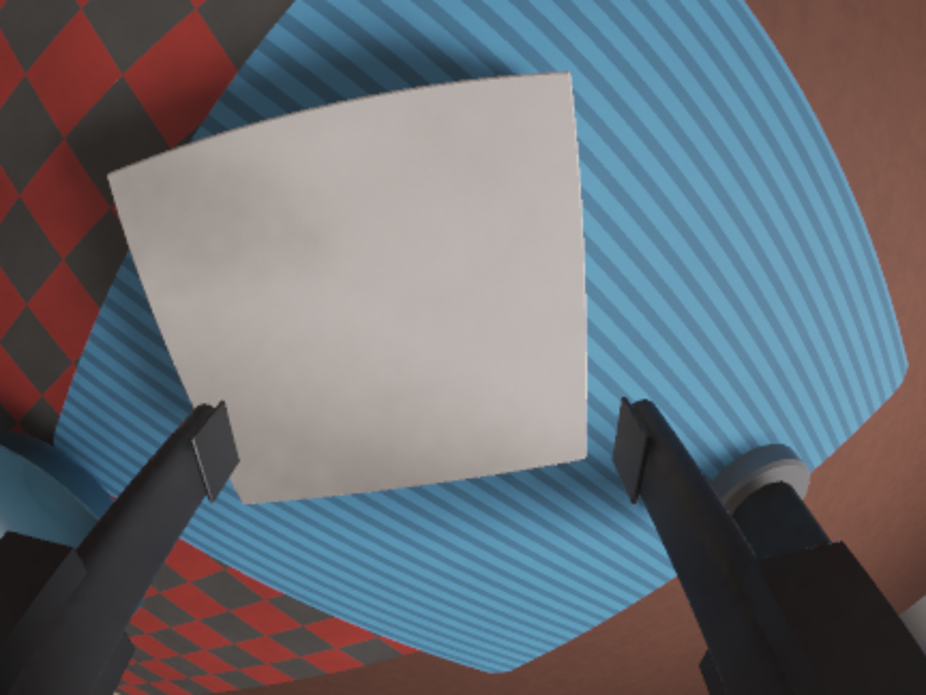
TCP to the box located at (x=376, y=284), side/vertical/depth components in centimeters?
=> The box is 1.9 cm to the left, 1.9 cm up and 6.7 cm forward.
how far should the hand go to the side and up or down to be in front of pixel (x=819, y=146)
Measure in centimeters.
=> That's 19.8 cm to the right and 8.8 cm up.
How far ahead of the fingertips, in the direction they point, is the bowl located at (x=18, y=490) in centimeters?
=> Close to 10.9 cm.
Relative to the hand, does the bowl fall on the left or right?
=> It's left for the bowl.
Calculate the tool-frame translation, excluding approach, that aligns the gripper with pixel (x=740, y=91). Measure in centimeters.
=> Shift it 14.1 cm to the right and 10.5 cm up.
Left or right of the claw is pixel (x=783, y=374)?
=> Going by the photo, right.
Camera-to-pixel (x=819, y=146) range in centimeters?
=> Roughly 19.4 cm from the viewpoint.
